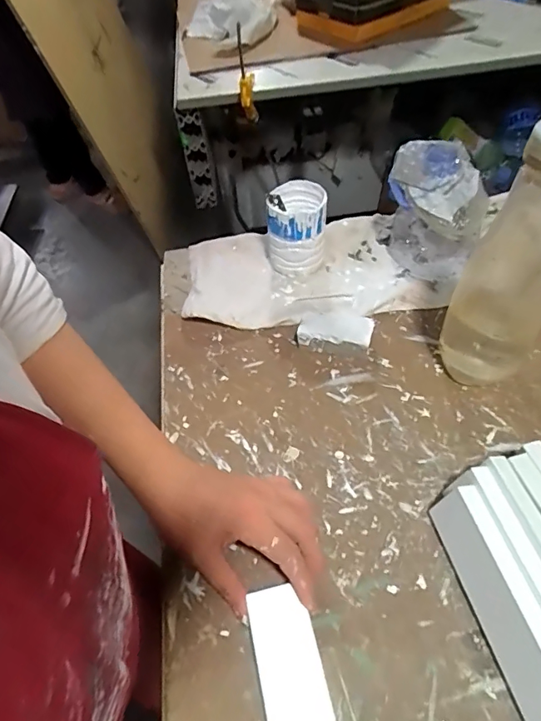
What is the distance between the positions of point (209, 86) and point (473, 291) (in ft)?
2.879

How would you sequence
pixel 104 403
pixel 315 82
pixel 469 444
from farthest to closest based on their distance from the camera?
pixel 315 82 > pixel 469 444 > pixel 104 403

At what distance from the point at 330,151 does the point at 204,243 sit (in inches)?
45.74

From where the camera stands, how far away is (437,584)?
34.3 centimetres

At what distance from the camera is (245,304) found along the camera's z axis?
0.526 meters

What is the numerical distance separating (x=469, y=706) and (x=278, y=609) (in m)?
0.130

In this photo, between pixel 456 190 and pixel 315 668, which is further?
pixel 456 190

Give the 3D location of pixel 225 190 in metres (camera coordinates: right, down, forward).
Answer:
(-0.136, -0.521, 1.465)

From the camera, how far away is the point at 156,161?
2274 millimetres

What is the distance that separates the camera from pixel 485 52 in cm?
107.5

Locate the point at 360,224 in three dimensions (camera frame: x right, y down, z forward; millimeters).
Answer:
(115, -173, 610)

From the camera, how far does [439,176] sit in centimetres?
47.5

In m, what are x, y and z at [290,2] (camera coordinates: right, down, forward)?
(0.055, -1.005, 1.342)

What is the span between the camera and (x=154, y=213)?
6.286 ft

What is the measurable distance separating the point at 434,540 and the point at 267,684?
15.4 cm

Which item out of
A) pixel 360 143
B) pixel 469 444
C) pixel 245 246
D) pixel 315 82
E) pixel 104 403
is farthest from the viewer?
pixel 360 143

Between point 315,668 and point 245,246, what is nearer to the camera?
point 315,668

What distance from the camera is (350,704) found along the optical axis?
0.304m

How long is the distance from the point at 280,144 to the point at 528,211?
1.448 m

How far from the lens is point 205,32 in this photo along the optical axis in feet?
4.276

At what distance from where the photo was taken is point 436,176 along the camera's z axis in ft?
1.565

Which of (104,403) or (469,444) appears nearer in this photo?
(104,403)

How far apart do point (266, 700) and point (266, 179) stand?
56.14 inches
